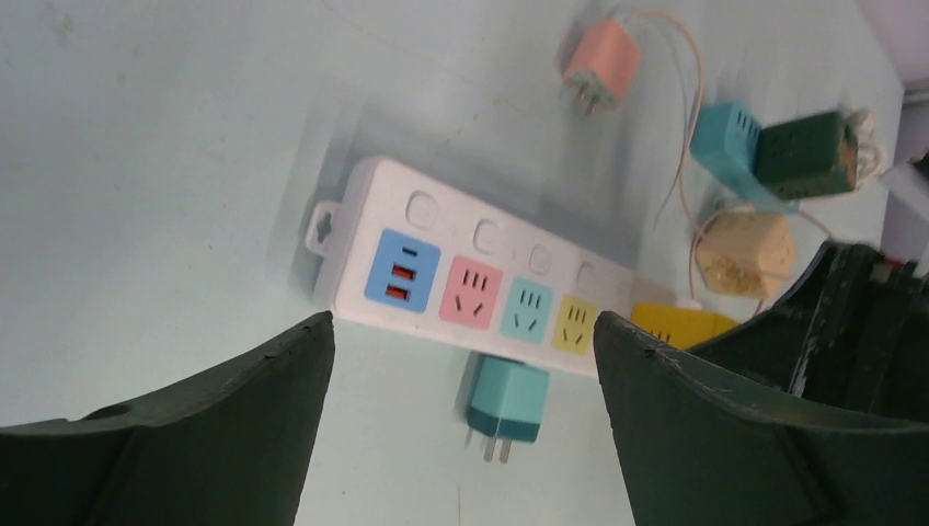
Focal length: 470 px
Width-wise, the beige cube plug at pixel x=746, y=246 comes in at 8.1cm.
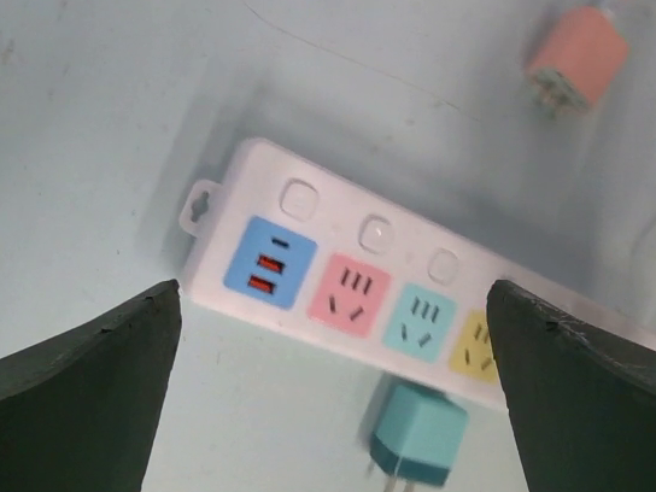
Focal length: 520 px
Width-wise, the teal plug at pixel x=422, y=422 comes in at 4.6cm.
